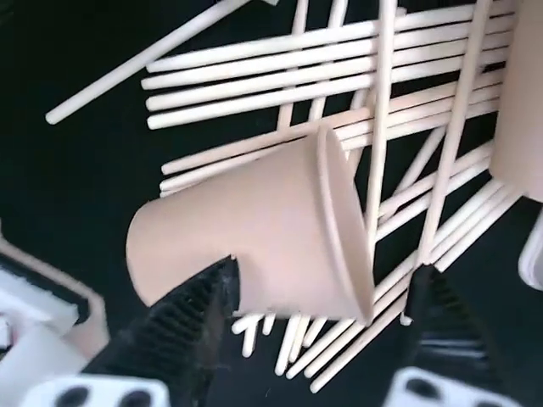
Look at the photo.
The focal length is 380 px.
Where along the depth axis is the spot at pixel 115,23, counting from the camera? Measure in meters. 0.155m
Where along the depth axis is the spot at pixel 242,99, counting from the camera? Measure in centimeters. 16.6cm
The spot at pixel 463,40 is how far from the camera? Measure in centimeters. 15.8cm
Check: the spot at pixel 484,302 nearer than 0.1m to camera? no
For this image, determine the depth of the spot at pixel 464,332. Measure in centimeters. 8.9cm
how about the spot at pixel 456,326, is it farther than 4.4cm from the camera yes
